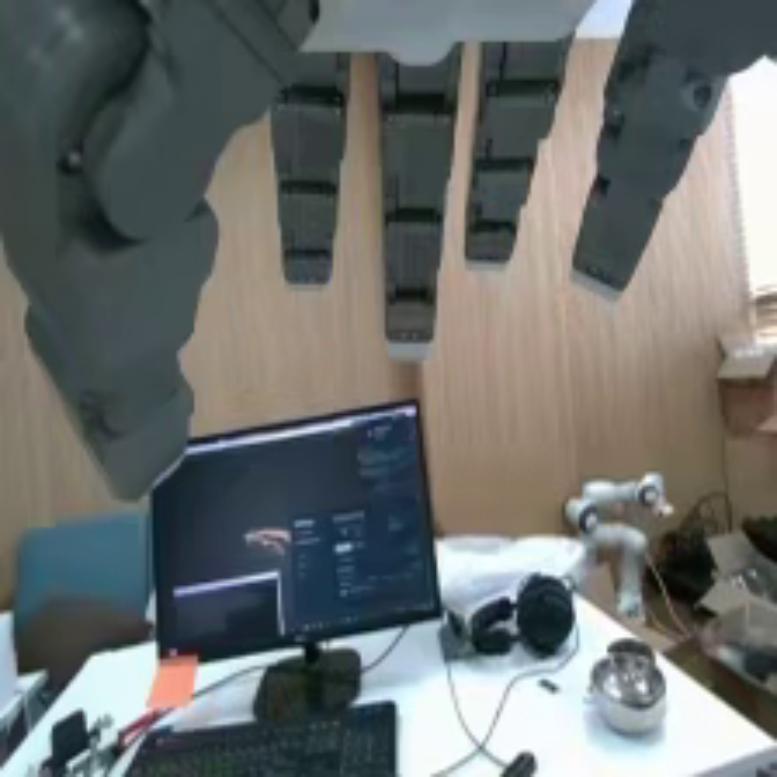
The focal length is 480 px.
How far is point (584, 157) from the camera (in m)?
2.807
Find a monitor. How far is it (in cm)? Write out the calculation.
Pixel: (310, 532)
Endpoints: (155, 557), (431, 525)
Span in pixels = sqrt((431 - 155)^2 + (557 - 525)^2) = 278 px
True span: about 54.6 cm
Distance = focal length * true span / span in pixels = 480 * 54.6 / 278 = 94.3 cm
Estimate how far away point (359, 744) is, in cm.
75.9
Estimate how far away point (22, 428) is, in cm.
242.7
